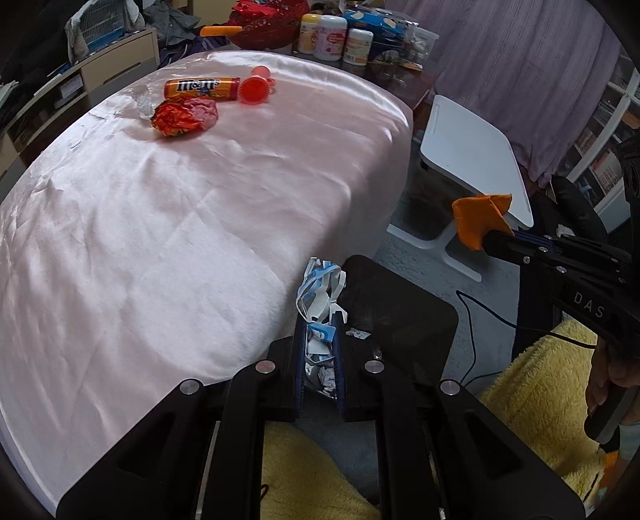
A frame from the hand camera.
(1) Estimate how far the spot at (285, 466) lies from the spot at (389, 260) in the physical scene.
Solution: The distance is about 52.5 cm.
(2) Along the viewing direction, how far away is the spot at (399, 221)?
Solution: 69.4 cm, roughly.
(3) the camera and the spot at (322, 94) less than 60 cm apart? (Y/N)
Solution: Y
